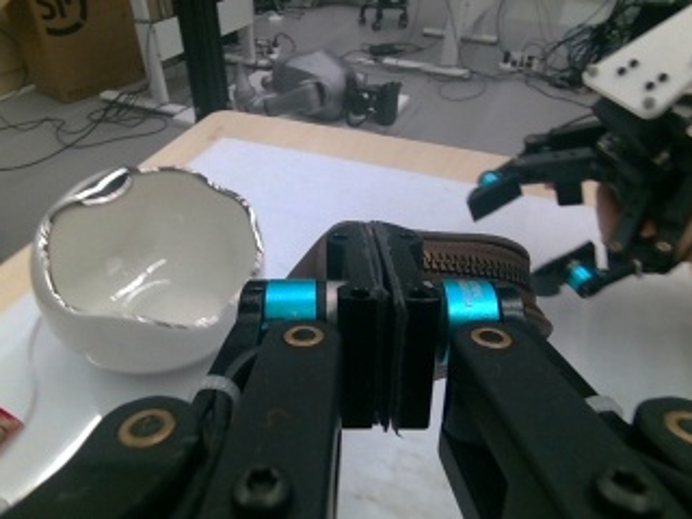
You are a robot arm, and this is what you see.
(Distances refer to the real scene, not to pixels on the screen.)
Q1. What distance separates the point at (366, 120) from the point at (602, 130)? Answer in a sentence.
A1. The distance of the point at (366, 120) from the point at (602, 130) is about 171.6 cm.

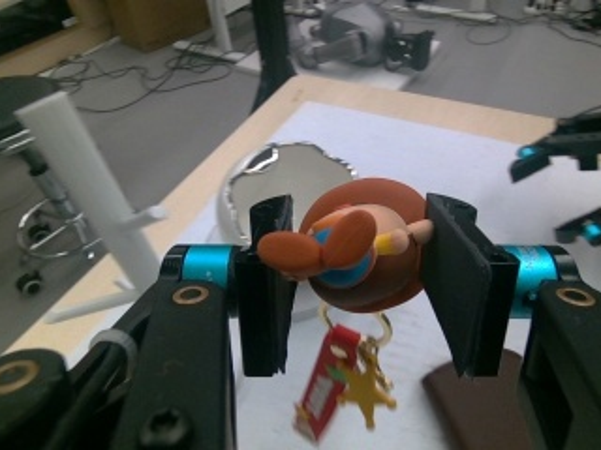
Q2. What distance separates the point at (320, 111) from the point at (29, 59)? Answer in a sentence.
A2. The distance of the point at (320, 111) from the point at (29, 59) is about 226.8 cm.

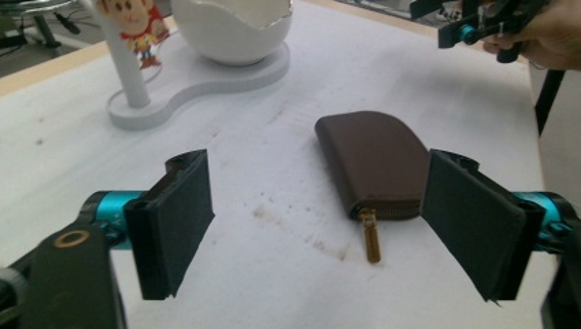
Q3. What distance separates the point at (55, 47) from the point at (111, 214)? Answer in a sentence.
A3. The distance of the point at (55, 47) from the point at (111, 214) is about 126.3 cm.

